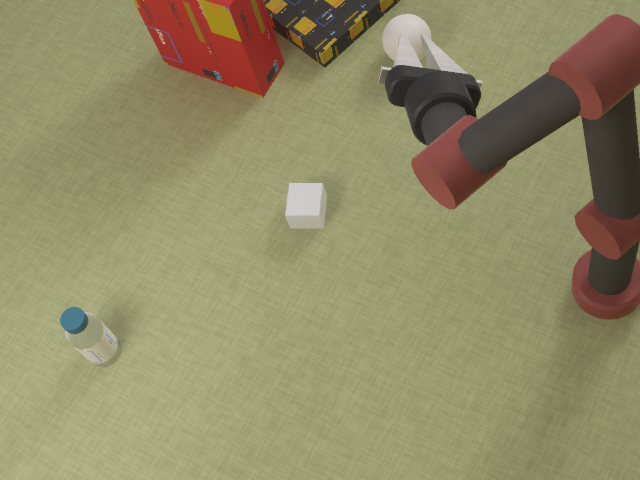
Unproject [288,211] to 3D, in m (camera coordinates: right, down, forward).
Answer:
(-0.040, -0.037, 1.292)

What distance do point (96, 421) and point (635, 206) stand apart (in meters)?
0.69

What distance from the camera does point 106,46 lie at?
1522 mm

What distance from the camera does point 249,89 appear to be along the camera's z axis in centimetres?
142.3

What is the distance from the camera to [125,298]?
1.32 meters

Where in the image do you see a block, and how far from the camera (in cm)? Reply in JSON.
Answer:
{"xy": [306, 205], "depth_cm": 129.1}

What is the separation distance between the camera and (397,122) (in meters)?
1.37

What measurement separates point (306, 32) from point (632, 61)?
654mm

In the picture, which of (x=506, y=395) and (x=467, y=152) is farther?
(x=506, y=395)

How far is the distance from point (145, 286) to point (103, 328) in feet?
0.35

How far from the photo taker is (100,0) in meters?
1.57

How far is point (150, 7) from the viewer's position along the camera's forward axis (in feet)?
4.45

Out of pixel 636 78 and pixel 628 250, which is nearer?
pixel 636 78

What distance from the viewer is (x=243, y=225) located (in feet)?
4.38

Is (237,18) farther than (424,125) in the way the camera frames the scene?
Yes

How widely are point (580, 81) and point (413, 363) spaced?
46.3 centimetres

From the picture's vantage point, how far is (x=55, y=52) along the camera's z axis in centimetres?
153.4

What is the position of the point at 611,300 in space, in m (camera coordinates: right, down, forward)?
(0.336, 0.070, 1.163)
